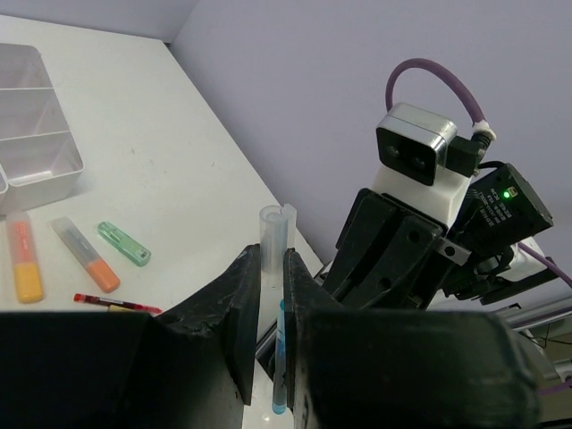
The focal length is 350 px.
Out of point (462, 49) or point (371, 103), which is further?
point (371, 103)

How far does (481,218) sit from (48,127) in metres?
0.519

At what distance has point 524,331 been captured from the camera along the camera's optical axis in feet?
2.382

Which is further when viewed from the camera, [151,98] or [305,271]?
[151,98]

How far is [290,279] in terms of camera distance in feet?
0.346

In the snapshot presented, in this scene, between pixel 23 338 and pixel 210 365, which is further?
pixel 210 365

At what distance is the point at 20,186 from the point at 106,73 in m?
0.382

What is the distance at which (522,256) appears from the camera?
0.423 meters

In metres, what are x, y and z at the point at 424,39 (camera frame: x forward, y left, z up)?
(0.652, -0.259, 0.334)

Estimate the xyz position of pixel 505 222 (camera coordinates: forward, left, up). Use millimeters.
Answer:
(251, -158, -4)

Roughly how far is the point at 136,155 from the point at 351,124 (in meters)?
0.442

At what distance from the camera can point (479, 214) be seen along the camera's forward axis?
0.855ft

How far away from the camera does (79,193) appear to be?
0.512 metres

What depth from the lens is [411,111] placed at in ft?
0.690

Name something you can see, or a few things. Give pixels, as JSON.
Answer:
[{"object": "clear cap", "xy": [273, 234]}]

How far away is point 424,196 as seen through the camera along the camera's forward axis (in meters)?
0.222

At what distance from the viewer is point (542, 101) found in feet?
1.963

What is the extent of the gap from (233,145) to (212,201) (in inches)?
8.40
